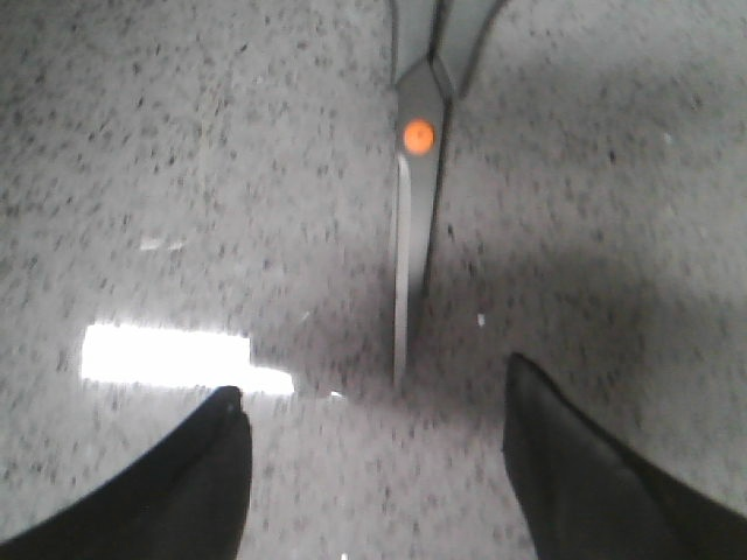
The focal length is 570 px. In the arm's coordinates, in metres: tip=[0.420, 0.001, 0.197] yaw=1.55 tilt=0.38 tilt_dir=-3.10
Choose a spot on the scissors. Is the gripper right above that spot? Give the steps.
Scissors: at (437, 37)
Going straight down, the gripper lands at: (388, 365)
Offset right in the picture ≈ 0.019 m
Offset up in the picture ≈ 0.107 m
Picture right, in the arm's axes = (cos(yaw), sin(yaw)) = (cos(1.55), sin(1.55)) = (0.021, 1.000)
Picture up, in the arm's axes = (-sin(yaw), cos(yaw)) = (-1.000, 0.021)
Move = offset right · picture right + offset up · picture up = 0.019 · (0.021, 1.000) + 0.107 · (-1.000, 0.021) = (-0.107, 0.021) m
Target = tip + move = (0.420, 0.001) + (-0.107, 0.021) = (0.313, 0.022) m
Distance to move = √((-0.107)² + 0.021²) = 0.109 m
Lined up (within 0.02 m)? 0.109 ≥ 0.02, so no
